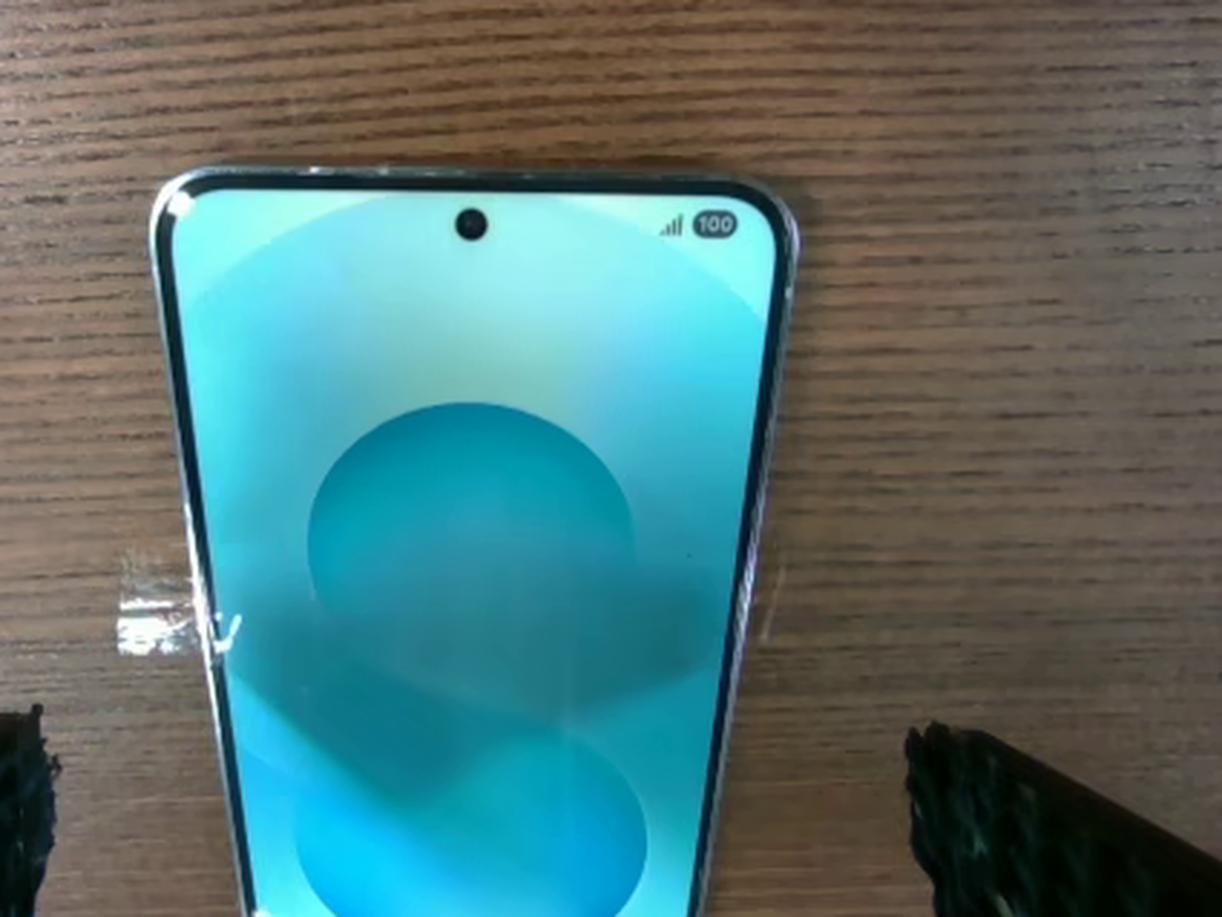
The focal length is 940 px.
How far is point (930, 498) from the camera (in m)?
0.13
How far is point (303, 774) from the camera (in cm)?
13.4
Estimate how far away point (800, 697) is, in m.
0.14
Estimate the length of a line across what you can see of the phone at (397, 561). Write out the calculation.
True size ~ 7.2 cm
Edge pixels: (194, 561), (751, 561)
Size in pixels = 751 - 194 = 557 px
